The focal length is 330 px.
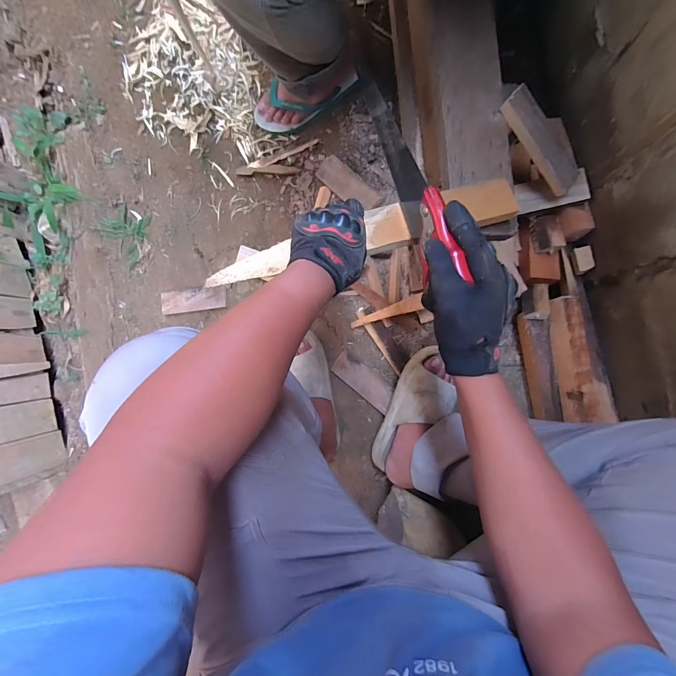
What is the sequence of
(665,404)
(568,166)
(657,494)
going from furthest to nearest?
1. (568,166)
2. (665,404)
3. (657,494)

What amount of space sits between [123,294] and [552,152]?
1.00 metres

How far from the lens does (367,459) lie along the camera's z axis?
76.3 centimetres

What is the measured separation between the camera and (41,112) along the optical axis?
0.90m

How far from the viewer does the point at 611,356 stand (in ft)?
1.95

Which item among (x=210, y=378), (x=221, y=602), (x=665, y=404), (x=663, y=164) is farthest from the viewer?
(x=665, y=404)

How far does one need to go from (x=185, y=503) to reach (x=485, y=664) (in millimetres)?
261

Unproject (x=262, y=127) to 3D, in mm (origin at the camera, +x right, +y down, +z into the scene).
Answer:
(-179, -501, 793)

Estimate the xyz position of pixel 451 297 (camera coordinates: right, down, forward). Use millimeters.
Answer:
(113, -41, 333)

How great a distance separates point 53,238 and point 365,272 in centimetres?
85.4

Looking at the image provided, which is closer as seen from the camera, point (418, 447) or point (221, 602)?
point (221, 602)

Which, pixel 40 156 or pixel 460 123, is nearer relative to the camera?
pixel 460 123

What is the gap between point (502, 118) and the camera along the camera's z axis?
528 mm

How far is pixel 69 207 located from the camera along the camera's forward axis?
0.88 meters

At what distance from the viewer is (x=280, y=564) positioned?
0.32 metres

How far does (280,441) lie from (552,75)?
0.83 m

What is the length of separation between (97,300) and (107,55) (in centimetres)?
63.8

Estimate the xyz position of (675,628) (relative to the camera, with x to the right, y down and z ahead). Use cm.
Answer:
(30.4, 26.2, 30.1)

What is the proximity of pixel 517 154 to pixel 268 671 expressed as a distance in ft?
2.70

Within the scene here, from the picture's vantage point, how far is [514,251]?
25.87 inches

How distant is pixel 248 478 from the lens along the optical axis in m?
0.32

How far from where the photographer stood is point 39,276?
920 millimetres

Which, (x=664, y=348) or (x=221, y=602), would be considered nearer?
(x=221, y=602)
